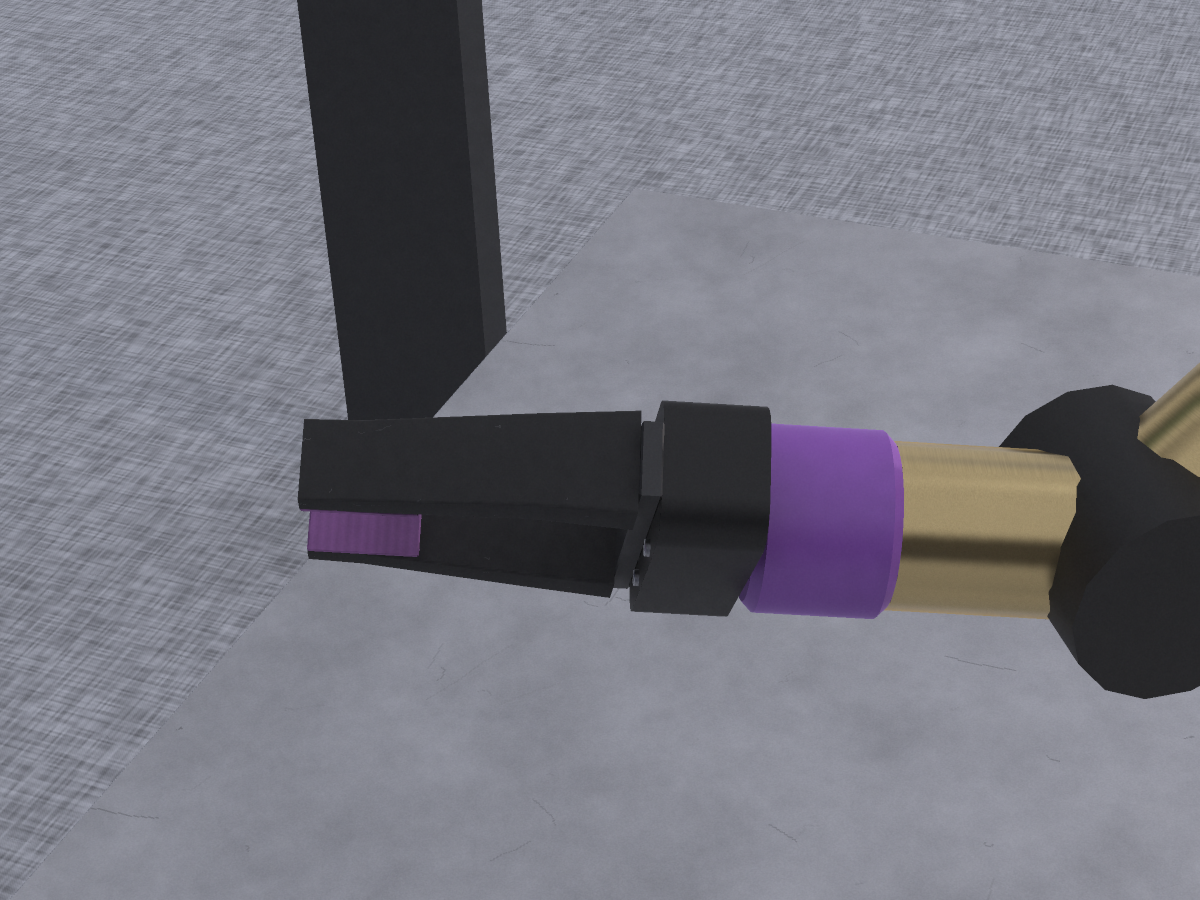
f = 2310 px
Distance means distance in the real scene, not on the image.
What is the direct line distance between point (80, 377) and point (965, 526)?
1.94 m

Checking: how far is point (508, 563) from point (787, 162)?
2.18 m

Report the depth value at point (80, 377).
2.46 m

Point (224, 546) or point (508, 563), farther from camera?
point (224, 546)

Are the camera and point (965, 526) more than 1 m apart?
no

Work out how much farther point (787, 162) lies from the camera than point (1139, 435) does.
2.16 m

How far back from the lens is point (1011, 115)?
2.90 m

